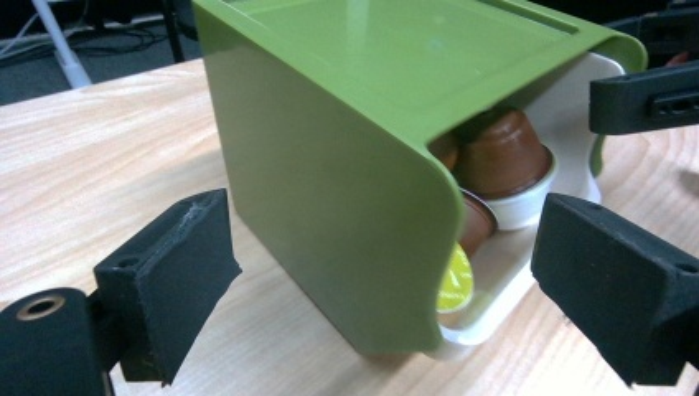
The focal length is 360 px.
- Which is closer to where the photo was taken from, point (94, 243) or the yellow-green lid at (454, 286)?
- the yellow-green lid at (454, 286)
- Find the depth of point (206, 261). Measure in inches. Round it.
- 3 in
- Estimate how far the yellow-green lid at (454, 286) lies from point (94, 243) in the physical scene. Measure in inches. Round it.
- 8 in
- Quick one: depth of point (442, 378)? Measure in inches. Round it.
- 7 in
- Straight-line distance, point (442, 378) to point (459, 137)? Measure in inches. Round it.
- 5 in
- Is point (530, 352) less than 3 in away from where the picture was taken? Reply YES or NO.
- NO
